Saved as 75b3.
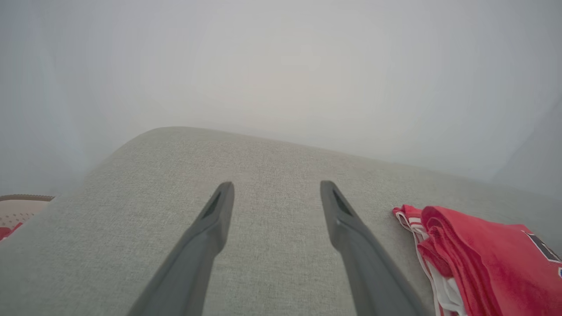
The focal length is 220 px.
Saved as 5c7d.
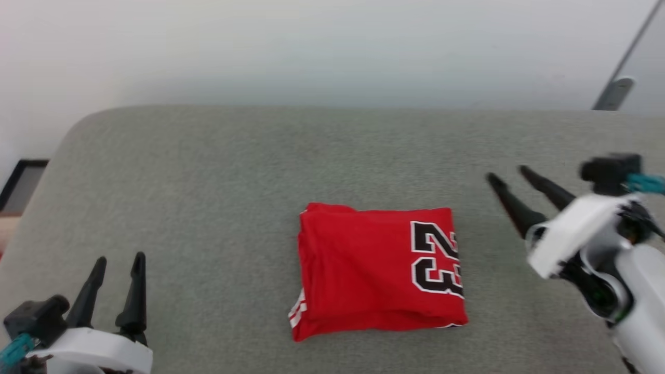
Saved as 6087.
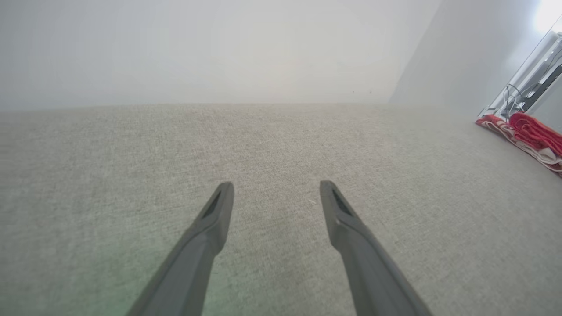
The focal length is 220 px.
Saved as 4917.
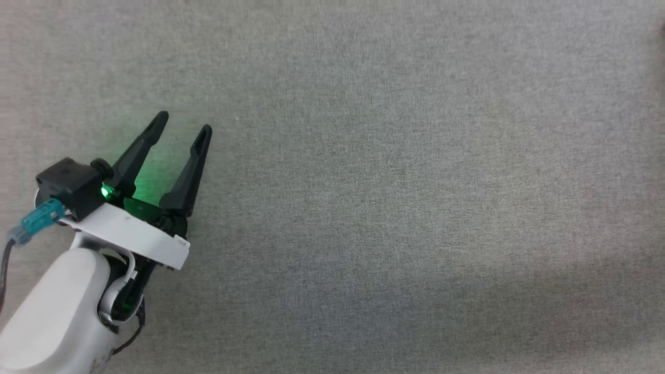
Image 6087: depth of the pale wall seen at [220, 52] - 36.3 cm.
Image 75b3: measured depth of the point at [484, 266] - 18.5 cm.
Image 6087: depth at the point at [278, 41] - 40.1 cm.
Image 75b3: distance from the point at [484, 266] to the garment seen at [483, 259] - 1.6 cm.
